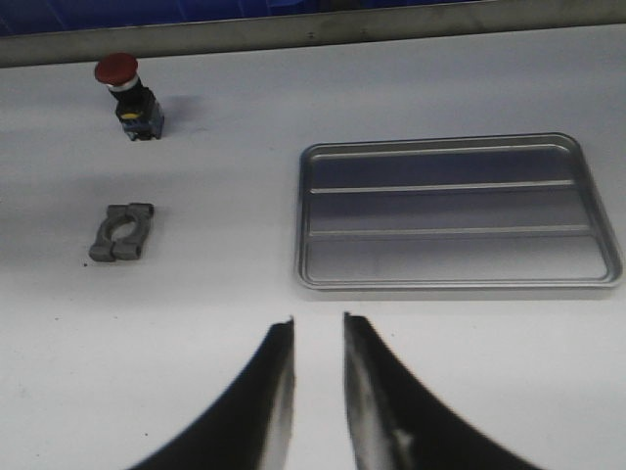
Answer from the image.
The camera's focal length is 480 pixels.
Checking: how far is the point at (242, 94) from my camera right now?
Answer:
503 millimeters
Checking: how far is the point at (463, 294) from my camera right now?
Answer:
351 millimeters
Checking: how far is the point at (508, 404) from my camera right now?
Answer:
307 millimeters
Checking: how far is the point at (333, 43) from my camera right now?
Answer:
539 millimeters
